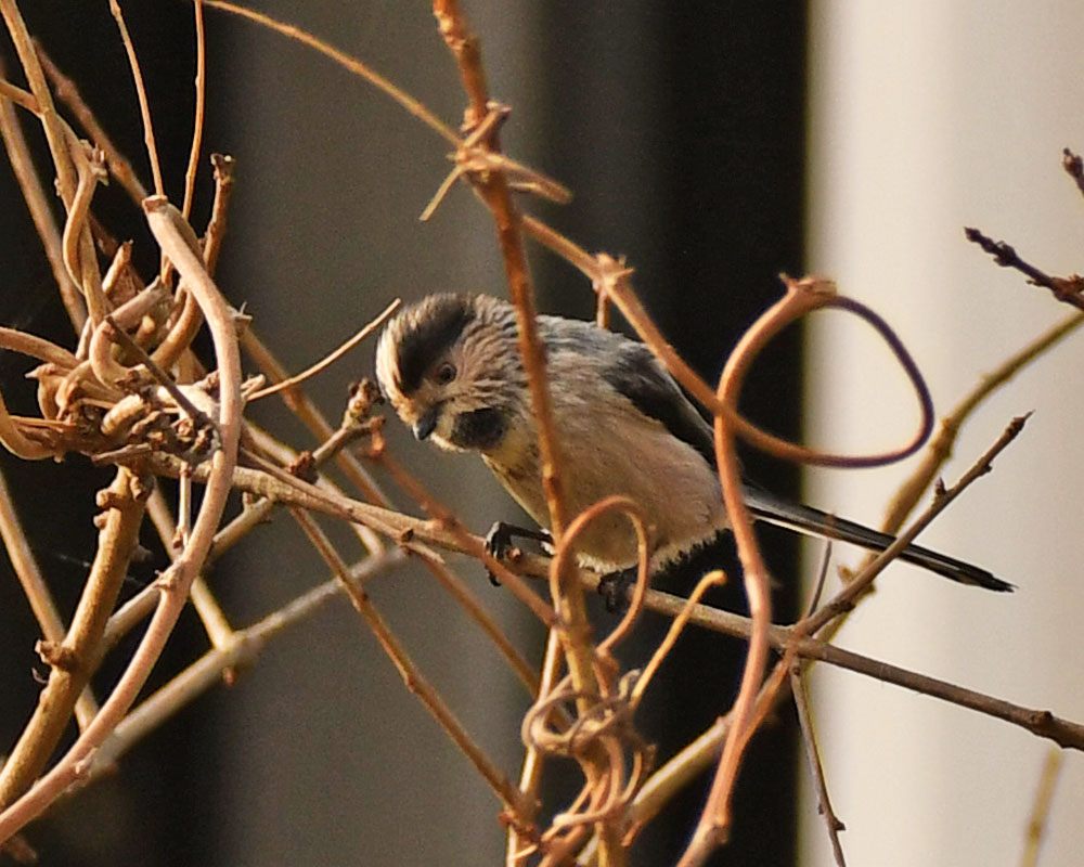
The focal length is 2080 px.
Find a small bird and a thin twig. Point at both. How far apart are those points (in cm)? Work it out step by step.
Small bird: at (593, 432), depth ≈ 42.0 cm
Thin twig: at (228, 661), depth ≈ 36.5 cm
Difference across the image ≈ 7.7 cm
Depth difference = 42.0 - 36.5 = 5.5 cm
Straight-line distance = √(difference across the image² + depth difference²) = √(7.7² + 5.5²) = 9.5 cm
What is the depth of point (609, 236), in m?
0.490
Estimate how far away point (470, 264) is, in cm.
50.8
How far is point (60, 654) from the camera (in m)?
0.301
